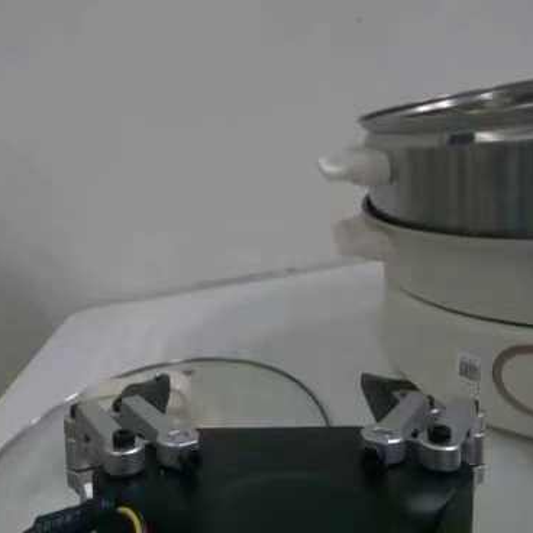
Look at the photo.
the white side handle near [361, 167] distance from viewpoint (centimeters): 33.9
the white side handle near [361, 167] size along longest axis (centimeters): 5.2
